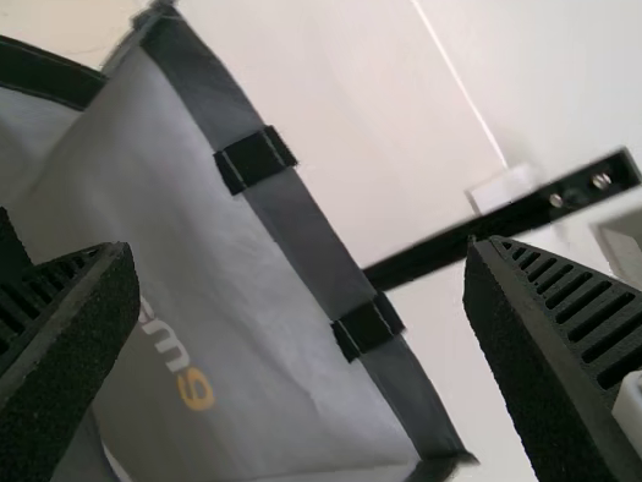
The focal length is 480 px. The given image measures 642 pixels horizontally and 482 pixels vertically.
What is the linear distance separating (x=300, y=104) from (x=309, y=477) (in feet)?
1.527

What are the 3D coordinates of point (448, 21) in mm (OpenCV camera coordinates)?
(148, -255, 542)

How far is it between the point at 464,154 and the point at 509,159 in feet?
0.198

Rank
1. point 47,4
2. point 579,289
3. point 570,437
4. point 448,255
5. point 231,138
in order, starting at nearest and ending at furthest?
point 570,437 → point 579,289 → point 231,138 → point 448,255 → point 47,4

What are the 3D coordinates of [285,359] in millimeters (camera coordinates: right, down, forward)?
(-22, 73, 300)

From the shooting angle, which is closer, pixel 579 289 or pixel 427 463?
pixel 579 289

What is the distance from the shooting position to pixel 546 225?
0.489 metres

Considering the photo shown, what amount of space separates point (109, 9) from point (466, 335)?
0.706m

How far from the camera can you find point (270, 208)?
0.264 m

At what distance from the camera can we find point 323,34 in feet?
1.951

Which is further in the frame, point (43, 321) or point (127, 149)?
point (127, 149)

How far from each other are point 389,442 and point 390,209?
1.182ft

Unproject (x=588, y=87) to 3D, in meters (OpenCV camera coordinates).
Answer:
(0.283, -0.162, 0.490)

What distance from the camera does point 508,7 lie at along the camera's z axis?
1.660 ft

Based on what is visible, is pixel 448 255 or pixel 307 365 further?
pixel 448 255

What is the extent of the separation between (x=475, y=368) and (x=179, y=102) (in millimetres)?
486

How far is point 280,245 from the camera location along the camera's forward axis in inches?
10.64

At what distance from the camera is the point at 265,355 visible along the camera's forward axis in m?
0.308

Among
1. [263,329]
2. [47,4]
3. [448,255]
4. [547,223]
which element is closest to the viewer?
[263,329]

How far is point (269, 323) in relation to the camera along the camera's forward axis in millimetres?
295

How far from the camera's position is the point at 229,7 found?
669 mm

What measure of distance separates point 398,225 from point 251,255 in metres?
0.352

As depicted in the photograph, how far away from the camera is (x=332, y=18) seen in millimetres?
583
